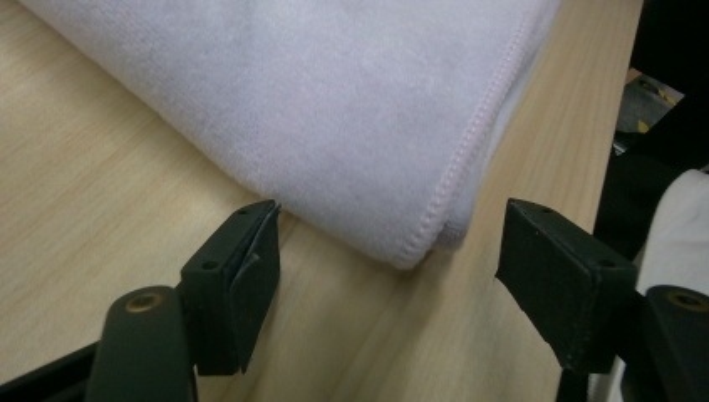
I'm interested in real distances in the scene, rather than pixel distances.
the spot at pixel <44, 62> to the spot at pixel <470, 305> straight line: 6.6 inches.
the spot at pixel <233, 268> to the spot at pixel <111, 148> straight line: 3.2 inches.
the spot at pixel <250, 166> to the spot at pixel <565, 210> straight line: 5.2 inches.
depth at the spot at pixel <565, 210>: 6.1 inches.
